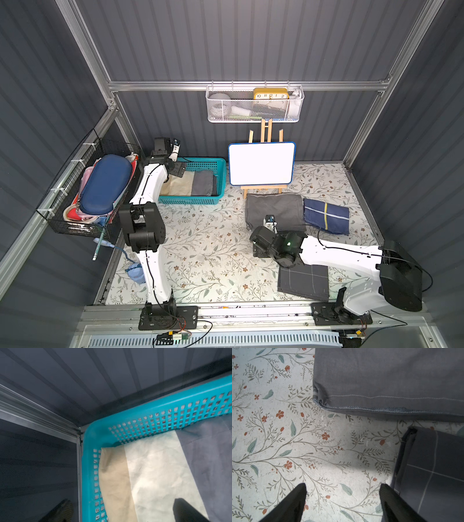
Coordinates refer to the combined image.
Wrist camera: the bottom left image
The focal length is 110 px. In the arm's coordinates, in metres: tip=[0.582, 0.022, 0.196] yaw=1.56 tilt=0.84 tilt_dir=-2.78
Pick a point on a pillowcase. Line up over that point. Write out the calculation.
Pillowcase: pixel (147, 473)
Spot straight below the gripper: (145, 490)
Offset right in the image ≈ 0.007 m
Offset up in the image ≈ 0.028 m
Image right, in the arm's axes = (cos(yaw), sin(yaw)) = (cos(1.56), sin(1.56)) = (0.011, 1.000)
Image up, in the arm's axes = (-sin(yaw), cos(yaw)) = (-1.000, 0.011)
Move = offset right * image right + offset up * image up = 0.007 * (0.011, 1.000) + 0.028 * (-1.000, 0.011) = (-0.028, 0.007) m
New position = tip + move = (0.582, 0.022) + (-0.028, 0.007) = (0.554, 0.029) m
Distance to move = sqrt((-0.028)^2 + 0.007^2) = 0.029 m
Lined up before moving (within 0.02 m)? 0.029 >= 0.02, so no
